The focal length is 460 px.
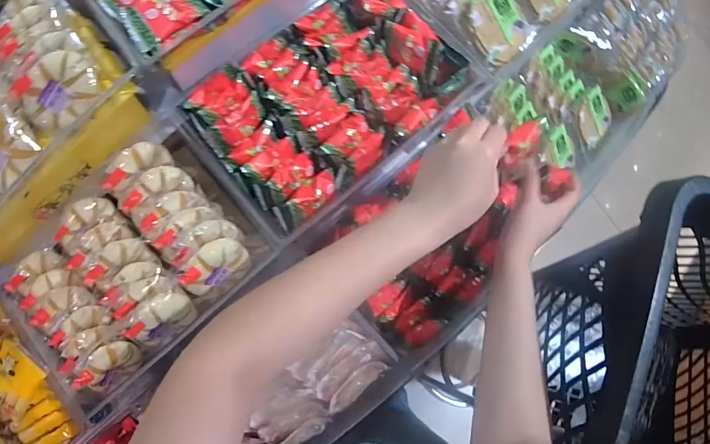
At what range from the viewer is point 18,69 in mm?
334

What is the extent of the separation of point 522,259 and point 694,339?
664 mm

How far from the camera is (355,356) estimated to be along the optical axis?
1.754 feet

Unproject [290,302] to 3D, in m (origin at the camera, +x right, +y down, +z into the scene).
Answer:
(-0.050, 0.063, 0.354)

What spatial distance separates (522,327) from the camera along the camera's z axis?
421mm

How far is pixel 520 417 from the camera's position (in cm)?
36.7

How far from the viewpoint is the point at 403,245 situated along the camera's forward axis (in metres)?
0.374

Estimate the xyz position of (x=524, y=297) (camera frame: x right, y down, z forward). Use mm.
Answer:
(171, 77, 437)

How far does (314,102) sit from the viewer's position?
1.552ft

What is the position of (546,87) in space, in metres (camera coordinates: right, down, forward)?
(0.305, -0.212, 0.659)

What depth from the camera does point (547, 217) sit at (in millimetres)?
461

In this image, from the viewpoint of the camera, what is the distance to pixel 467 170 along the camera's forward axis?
366 millimetres

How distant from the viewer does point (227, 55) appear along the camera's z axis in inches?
18.39
